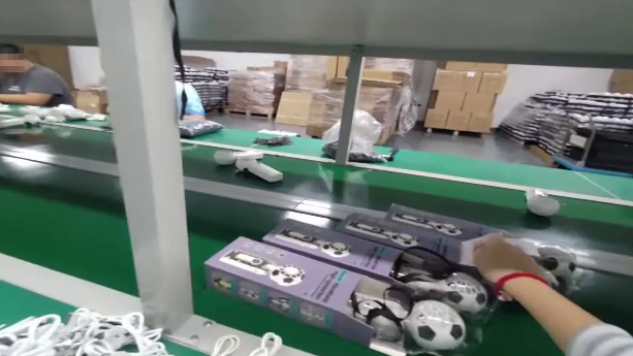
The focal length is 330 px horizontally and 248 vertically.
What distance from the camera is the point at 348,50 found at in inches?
36.40

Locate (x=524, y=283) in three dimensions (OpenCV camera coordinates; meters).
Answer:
(0.227, 0.152, 0.369)

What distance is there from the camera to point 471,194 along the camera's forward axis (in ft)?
3.126

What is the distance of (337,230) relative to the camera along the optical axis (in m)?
0.546

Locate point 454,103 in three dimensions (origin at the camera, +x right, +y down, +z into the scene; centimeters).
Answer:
(226.5, -161.6, 522.3)

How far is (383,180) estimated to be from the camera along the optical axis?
3.638 ft

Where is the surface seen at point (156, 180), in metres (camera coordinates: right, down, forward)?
(-0.141, 0.003, 0.287)

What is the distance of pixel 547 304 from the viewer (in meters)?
0.332

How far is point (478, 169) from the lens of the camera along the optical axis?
1176 millimetres

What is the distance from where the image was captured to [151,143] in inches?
10.59

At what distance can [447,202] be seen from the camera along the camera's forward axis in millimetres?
922

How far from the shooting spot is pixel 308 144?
4.396 ft

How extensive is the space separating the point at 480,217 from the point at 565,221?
0.191 meters
